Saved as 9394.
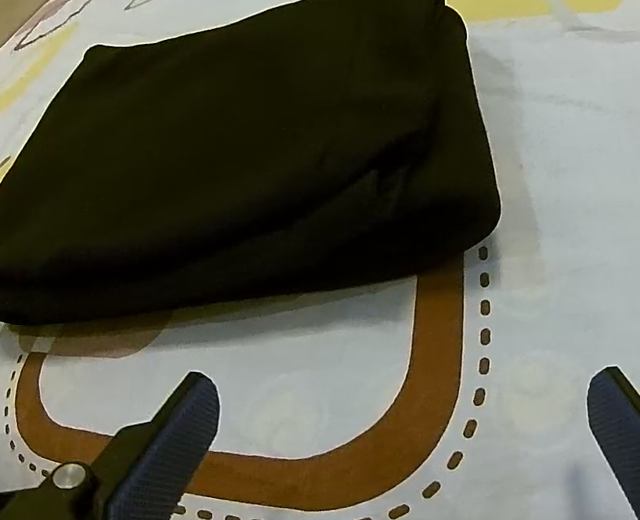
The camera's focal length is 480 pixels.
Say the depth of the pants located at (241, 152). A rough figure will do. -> Roughly 203 mm.
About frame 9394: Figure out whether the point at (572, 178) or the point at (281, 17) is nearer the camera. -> The point at (572, 178).
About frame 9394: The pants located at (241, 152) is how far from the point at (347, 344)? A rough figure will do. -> Roughly 92 mm.
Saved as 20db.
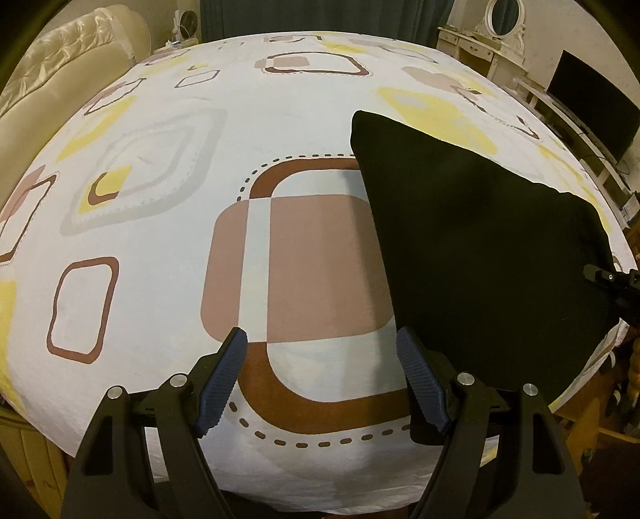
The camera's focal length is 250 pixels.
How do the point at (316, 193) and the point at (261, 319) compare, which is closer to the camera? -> The point at (261, 319).
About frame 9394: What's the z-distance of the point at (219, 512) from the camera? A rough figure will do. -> Roughly 155 mm.
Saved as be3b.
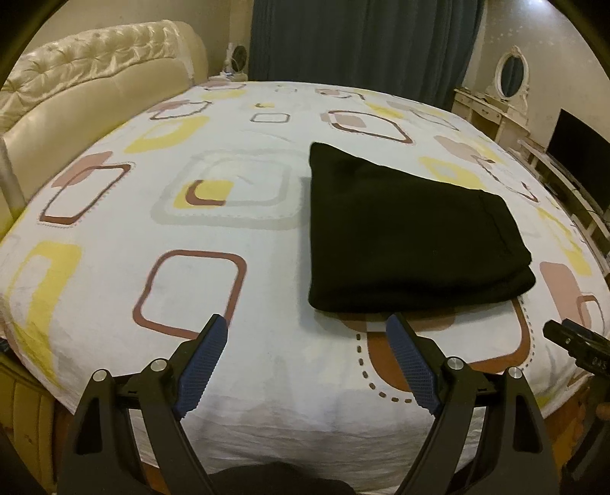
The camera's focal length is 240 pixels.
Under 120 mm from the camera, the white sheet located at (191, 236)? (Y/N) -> N.
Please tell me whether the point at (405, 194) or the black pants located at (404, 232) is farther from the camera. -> The point at (405, 194).
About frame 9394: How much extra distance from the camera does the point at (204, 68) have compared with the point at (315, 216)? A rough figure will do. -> Roughly 87 mm.
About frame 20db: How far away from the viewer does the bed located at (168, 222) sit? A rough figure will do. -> Roughly 177 mm.
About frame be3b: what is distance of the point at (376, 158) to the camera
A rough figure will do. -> Roughly 427 mm.
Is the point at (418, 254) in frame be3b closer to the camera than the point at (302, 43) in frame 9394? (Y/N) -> Y.
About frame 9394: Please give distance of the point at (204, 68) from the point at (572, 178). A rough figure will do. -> Roughly 208 mm.
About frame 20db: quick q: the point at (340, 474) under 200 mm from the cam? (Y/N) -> Y.
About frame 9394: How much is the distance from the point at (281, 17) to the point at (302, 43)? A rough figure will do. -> Roughly 43 mm.
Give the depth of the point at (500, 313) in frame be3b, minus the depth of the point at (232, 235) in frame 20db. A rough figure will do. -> 29 mm.
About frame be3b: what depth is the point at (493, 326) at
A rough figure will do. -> Roughly 191 mm.
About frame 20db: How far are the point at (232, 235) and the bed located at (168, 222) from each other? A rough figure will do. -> Roughly 66 mm.
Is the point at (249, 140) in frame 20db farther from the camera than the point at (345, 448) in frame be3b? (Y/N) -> Y.
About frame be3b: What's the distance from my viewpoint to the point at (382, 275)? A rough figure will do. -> Roughly 183 mm.
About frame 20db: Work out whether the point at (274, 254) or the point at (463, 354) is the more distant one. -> The point at (274, 254).
